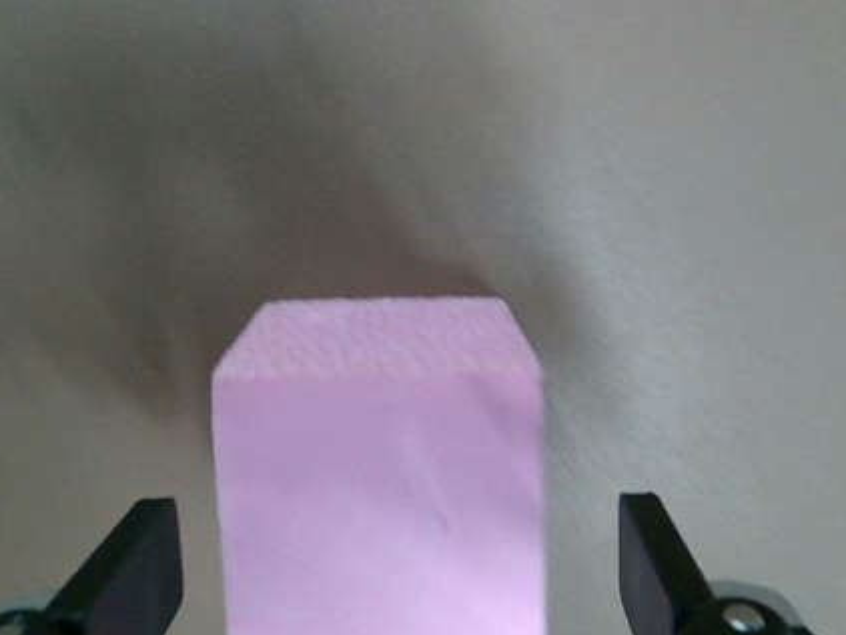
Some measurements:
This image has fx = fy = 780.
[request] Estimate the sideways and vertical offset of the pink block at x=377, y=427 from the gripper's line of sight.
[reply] 0.2 centimetres to the left and 2.7 centimetres up
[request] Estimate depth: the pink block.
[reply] 13.7 centimetres
